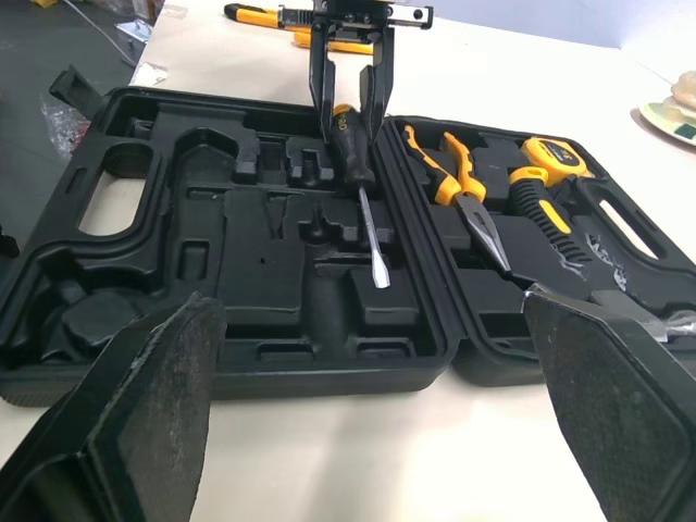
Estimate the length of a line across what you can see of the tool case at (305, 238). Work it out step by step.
Physical span ≈ 37.6 cm
Edges: (30, 238), (667, 238)
Span in pixels = 667 − 30 = 637 px
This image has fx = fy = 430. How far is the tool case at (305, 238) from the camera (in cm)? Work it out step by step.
Depth = focal length × physical span / span in pixels = 430 × 37.6 / 637 = 25.4 cm
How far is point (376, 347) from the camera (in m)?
0.201
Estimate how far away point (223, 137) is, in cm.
29.1
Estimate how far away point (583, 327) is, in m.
0.076
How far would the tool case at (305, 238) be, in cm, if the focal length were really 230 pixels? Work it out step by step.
Depth = focal length × physical span / span in pixels = 230 × 37.6 / 637 = 13.6 cm
